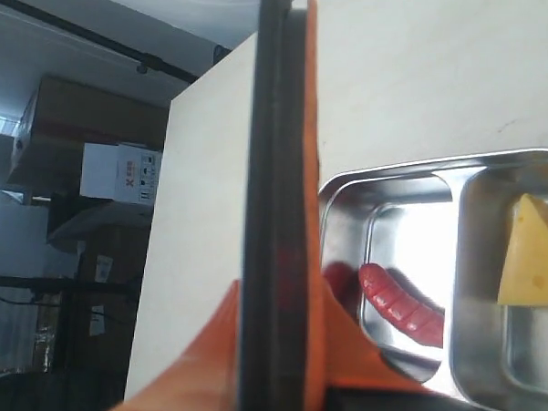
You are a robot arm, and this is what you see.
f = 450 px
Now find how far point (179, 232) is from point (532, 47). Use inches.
23.3 in.

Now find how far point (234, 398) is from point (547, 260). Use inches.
10.2 in.

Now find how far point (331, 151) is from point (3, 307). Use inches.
64.1 in.

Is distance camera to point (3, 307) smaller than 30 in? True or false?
False.

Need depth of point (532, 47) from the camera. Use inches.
12.7 in.

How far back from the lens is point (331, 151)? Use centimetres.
48.3 cm.

